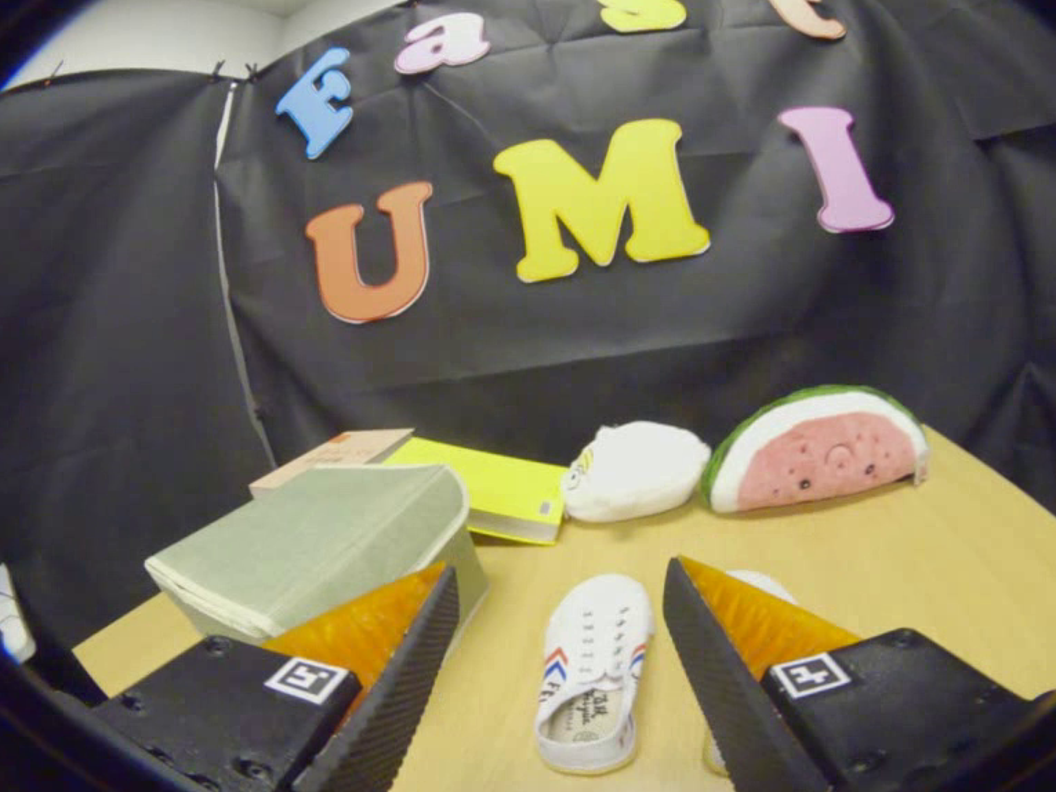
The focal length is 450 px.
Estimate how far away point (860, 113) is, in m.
0.566
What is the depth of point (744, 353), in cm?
77.8
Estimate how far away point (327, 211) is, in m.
0.814
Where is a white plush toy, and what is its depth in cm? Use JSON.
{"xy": [632, 478], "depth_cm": 51.9}
